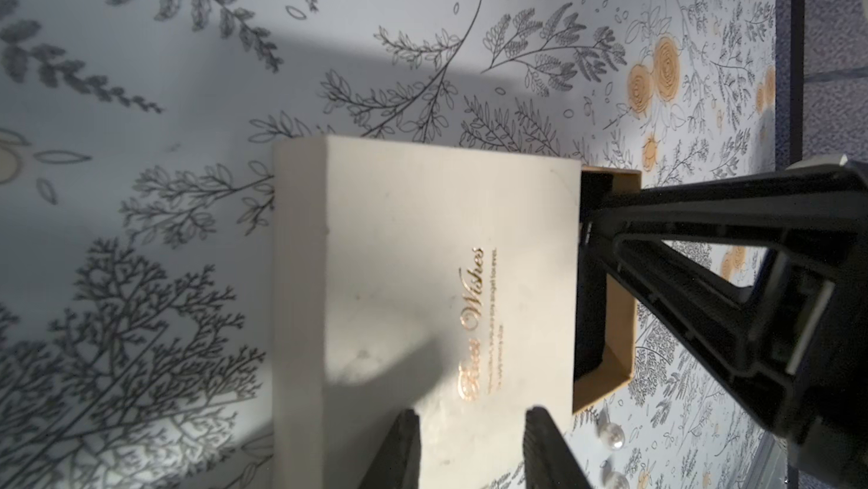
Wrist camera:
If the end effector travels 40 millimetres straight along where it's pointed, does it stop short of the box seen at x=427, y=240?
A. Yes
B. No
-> B
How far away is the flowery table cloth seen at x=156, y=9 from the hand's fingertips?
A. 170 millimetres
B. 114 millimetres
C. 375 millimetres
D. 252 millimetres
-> B
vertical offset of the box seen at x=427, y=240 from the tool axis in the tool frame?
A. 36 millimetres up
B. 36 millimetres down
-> A
